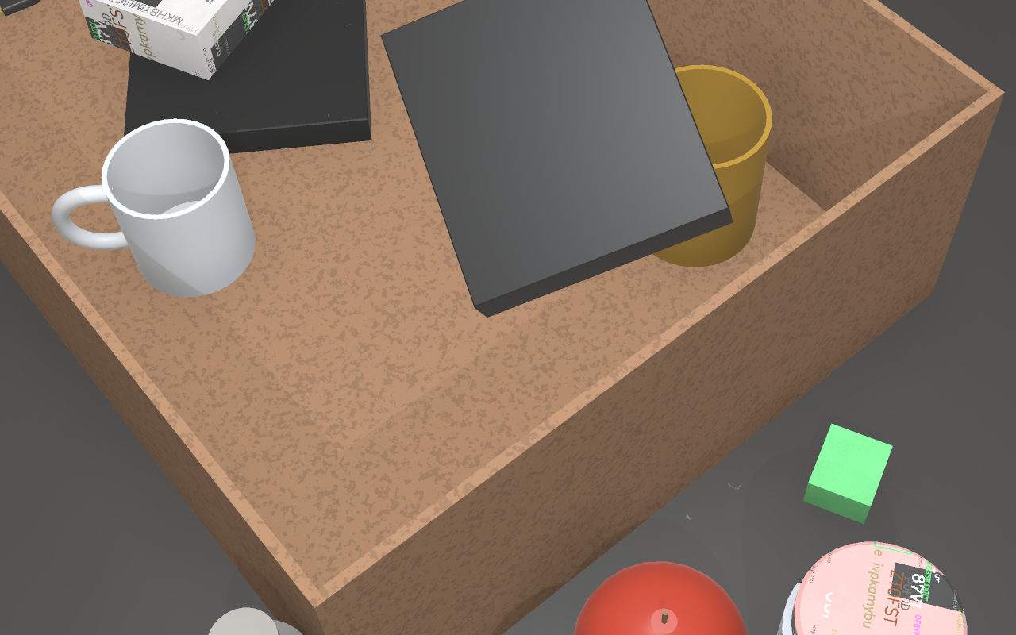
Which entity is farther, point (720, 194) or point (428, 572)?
point (720, 194)

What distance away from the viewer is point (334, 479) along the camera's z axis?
77.8 centimetres

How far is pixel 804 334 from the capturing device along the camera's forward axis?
0.729 meters

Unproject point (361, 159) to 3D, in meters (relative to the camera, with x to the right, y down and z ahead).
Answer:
(-0.091, -0.097, 0.897)

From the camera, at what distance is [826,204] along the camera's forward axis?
85.5cm

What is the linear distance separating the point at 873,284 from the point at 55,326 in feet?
1.479

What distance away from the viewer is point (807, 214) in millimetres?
860

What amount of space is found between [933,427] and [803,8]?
23.5 cm

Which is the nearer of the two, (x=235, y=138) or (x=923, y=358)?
(x=923, y=358)

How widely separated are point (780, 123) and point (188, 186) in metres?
0.353

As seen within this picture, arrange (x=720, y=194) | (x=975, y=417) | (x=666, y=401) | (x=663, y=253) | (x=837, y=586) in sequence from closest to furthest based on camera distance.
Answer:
(x=837, y=586) < (x=666, y=401) < (x=720, y=194) < (x=975, y=417) < (x=663, y=253)

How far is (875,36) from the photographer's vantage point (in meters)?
0.732

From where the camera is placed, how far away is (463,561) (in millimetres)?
631

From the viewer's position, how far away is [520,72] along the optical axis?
2.500ft

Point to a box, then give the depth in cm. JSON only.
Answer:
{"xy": [552, 140], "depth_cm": 75.2}

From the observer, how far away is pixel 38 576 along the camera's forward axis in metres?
0.758

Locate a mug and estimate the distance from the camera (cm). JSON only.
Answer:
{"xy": [167, 185], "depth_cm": 86.2}

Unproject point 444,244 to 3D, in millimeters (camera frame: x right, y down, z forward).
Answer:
(-38, -43, 859)

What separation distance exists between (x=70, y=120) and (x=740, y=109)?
42.5 cm
